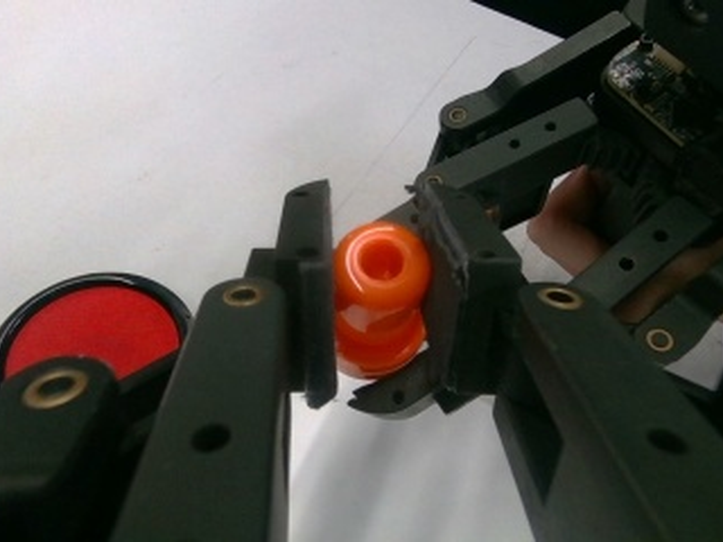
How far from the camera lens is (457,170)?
131 mm

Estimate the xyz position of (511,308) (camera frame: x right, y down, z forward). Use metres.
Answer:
(0.025, 0.006, 0.083)

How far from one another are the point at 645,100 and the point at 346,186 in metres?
0.157

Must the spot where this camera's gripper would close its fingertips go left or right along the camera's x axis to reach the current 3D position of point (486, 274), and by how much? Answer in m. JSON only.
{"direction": "right", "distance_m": 0.020}

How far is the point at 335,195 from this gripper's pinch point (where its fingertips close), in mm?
148

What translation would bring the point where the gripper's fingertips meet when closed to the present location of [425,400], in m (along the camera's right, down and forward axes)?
(0.014, 0.034, 0.004)

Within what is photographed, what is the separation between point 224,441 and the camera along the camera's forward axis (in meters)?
0.053

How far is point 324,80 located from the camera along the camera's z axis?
0.308 m

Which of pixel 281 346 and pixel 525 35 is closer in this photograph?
pixel 281 346

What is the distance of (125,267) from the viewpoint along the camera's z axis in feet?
0.654

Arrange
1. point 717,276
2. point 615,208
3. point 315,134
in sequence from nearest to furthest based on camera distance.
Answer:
point 717,276 < point 615,208 < point 315,134

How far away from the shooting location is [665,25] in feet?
0.375

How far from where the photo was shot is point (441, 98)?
12.80 inches

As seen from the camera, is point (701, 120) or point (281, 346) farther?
point (701, 120)

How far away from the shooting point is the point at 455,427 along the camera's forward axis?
7.54 inches

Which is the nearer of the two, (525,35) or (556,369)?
(556,369)

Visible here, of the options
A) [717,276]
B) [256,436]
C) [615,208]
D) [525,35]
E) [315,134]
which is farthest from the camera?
[525,35]

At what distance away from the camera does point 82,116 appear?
24.3 cm

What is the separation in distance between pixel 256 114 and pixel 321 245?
0.702 ft

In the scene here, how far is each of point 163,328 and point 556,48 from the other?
0.155 m

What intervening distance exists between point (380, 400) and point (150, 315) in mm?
107

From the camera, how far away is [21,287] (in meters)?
0.184

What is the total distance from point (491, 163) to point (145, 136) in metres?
0.189

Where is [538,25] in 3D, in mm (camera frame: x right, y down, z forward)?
(165, -228, 461)

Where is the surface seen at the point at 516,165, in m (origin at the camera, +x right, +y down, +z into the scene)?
(0.040, -0.027, 0.130)

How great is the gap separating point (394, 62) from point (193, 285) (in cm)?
22.4

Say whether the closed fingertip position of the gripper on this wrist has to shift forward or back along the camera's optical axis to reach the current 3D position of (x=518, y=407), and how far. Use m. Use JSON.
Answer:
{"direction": "back", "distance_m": 0.027}
